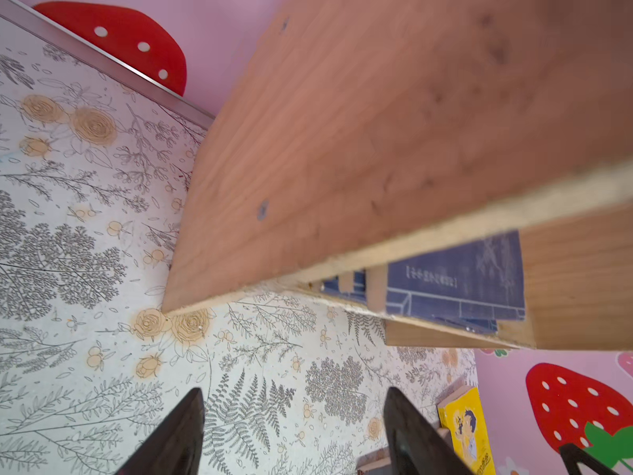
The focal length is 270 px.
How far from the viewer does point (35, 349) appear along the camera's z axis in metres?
0.198

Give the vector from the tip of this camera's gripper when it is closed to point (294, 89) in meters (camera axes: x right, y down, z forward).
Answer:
(-0.006, -0.130, 0.056)

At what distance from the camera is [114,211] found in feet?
0.854

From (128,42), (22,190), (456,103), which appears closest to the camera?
(456,103)

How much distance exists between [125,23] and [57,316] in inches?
11.60

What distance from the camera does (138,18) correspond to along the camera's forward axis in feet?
0.924

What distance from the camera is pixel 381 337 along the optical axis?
0.484m

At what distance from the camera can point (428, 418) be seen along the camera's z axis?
515 mm

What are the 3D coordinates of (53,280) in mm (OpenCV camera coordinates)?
(-232, 35, 216)

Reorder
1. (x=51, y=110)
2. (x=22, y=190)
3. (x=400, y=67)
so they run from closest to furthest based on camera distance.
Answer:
(x=400, y=67) → (x=22, y=190) → (x=51, y=110)

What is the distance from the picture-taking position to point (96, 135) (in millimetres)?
267

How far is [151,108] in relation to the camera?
12.28 inches

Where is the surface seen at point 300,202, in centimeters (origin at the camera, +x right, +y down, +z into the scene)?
(-0.8, -1.4, 11.4)

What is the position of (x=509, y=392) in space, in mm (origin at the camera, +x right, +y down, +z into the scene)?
(472, 357, 678)

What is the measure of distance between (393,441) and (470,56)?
4.14 inches

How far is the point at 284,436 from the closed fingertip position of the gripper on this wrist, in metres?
0.289

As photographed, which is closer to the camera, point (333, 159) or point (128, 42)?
point (333, 159)

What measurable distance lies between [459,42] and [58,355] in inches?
12.65

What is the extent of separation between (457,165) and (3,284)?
32.0 cm

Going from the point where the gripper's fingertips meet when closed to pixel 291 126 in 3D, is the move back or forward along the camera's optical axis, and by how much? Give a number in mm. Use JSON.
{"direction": "forward", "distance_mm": 47}

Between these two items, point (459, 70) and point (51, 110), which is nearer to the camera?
point (459, 70)

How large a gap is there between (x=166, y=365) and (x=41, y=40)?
33.6cm

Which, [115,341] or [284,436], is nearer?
[115,341]

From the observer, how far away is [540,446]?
615 mm

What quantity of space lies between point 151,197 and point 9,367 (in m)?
0.178

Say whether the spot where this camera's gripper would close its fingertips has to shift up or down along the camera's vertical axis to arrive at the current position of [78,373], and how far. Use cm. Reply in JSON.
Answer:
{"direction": "down", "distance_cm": 5.6}

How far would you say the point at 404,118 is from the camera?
0.083 m
